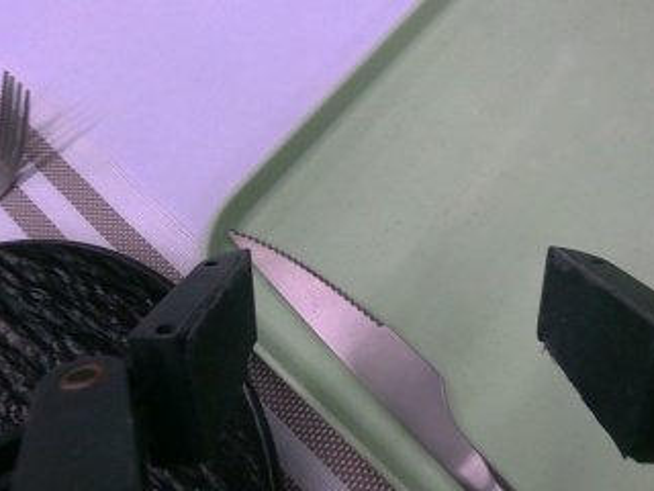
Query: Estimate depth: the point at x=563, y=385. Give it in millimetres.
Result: approximately 147 millimetres
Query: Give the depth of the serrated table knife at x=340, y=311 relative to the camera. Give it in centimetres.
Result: approximately 16.9 centimetres
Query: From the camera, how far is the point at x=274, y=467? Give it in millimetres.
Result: approximately 138 millimetres
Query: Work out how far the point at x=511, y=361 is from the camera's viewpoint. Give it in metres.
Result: approximately 0.153 metres
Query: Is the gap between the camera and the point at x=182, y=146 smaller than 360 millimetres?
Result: yes
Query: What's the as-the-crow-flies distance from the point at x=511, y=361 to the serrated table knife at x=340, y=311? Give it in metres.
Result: approximately 0.065 metres
